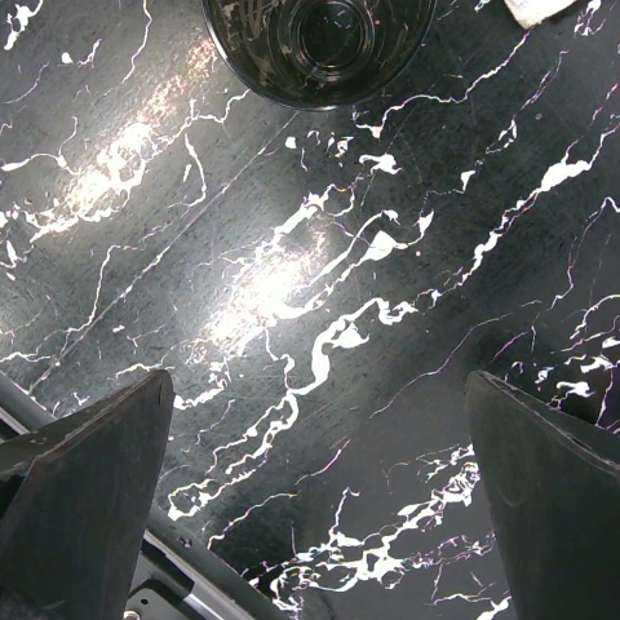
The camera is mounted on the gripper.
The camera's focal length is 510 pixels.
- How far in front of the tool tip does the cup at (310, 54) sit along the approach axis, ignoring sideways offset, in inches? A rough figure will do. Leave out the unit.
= 8
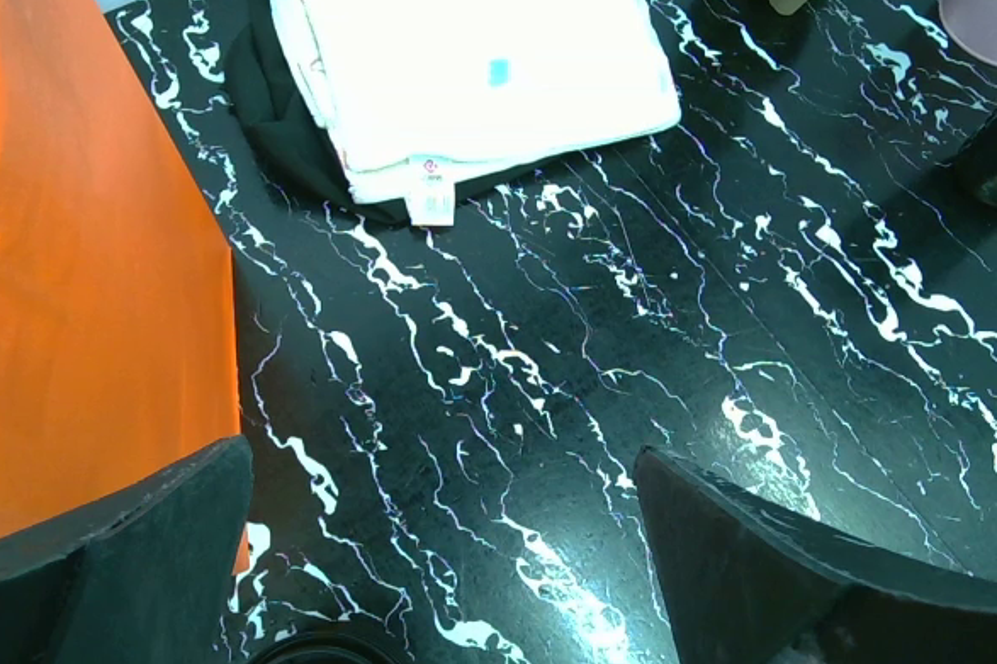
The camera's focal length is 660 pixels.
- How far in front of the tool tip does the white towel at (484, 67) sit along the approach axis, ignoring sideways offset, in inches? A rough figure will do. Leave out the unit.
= 15
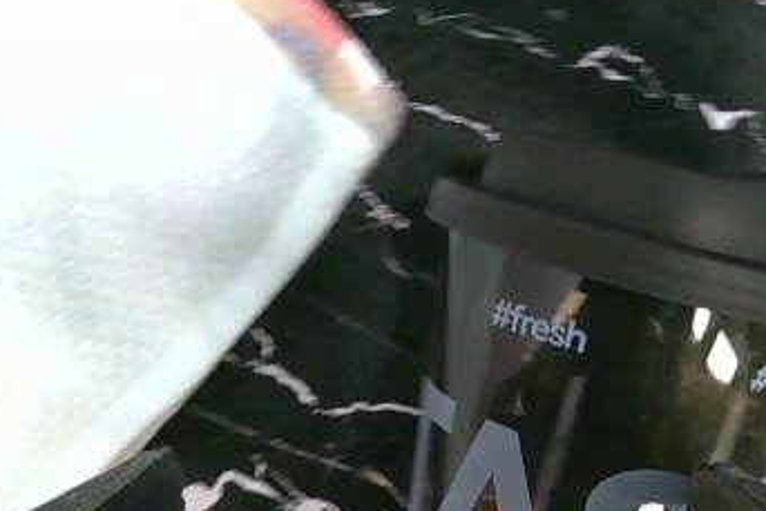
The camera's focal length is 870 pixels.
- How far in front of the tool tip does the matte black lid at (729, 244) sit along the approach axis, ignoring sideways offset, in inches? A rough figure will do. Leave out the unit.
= 1
